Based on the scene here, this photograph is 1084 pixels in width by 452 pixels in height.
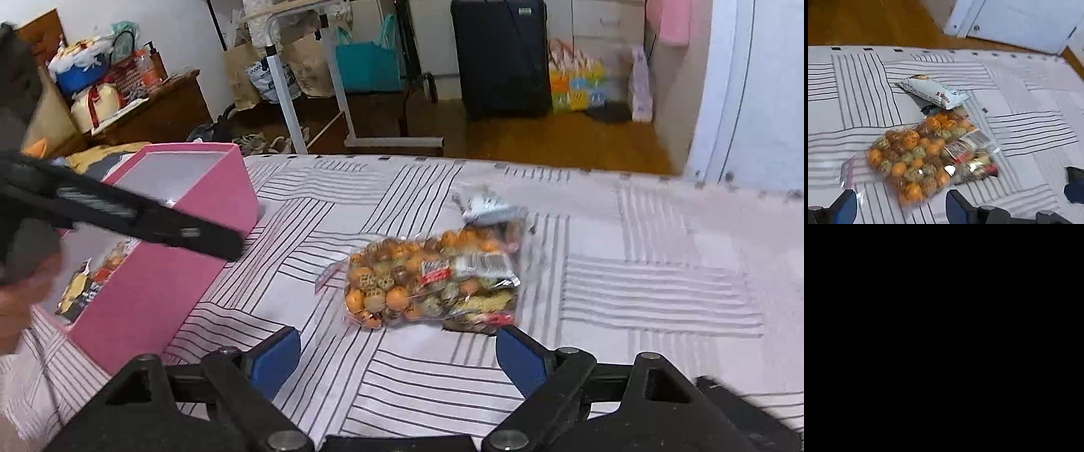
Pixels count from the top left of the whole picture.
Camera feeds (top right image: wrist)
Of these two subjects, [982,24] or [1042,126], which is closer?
[1042,126]

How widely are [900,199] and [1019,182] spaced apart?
174 mm

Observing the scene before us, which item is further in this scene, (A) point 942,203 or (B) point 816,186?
(A) point 942,203

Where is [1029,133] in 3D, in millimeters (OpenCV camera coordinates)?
(138, 33, 428)

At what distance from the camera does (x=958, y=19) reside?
53.68 inches

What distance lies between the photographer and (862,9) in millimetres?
1301

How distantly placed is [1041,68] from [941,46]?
79.9 centimetres

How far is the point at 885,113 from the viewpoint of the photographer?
346mm

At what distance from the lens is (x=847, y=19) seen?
3.935 feet

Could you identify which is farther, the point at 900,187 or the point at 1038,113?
the point at 1038,113

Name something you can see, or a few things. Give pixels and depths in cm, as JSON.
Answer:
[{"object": "white snack packet", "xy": [934, 92], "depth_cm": 35.0}]

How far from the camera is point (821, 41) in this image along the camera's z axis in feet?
3.410

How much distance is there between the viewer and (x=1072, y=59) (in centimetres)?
183.4

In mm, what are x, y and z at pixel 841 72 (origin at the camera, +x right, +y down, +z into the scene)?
(-150, -60, 369)

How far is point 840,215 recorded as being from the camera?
4.02 inches

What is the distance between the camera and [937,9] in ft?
4.723

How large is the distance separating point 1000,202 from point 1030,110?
20.4 centimetres

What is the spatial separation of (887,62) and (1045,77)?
0.361m
